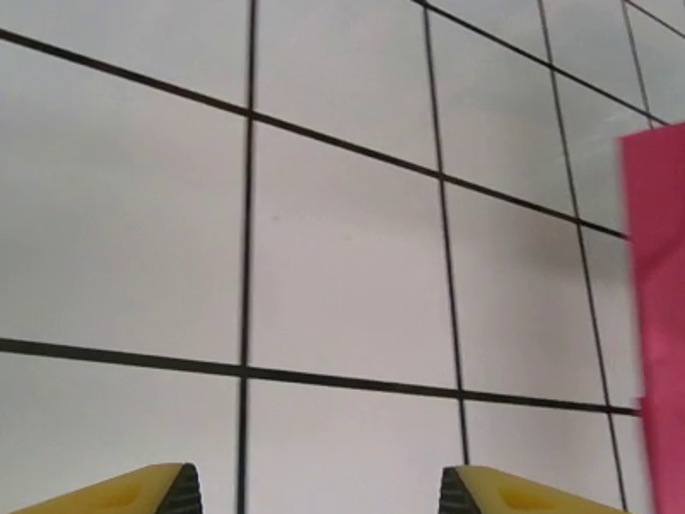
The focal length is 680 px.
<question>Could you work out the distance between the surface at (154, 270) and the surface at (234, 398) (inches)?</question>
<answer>I get 1.9 inches.</answer>
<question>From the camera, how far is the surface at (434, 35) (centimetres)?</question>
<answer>Around 34.6 centimetres.</answer>
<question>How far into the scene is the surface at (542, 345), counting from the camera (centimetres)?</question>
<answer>The camera is 32.0 centimetres from the surface at (542, 345).</answer>
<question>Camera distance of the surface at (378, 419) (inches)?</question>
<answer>About 9.9 inches from the camera.</answer>
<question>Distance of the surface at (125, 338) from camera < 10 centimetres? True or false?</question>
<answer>False.</answer>
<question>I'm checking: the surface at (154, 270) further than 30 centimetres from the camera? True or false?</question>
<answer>False.</answer>
